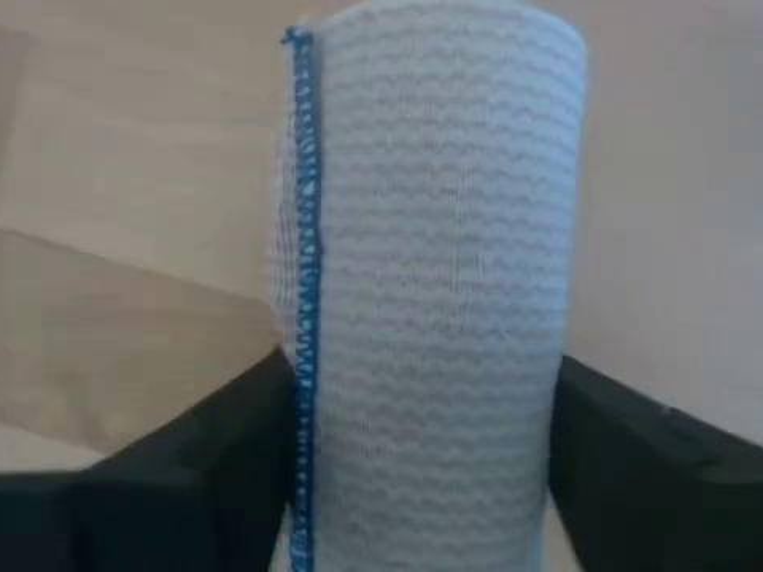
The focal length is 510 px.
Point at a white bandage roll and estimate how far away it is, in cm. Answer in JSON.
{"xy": [429, 272], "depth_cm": 8.0}
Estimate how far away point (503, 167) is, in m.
0.081
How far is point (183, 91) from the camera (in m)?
0.120
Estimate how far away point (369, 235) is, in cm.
8.3
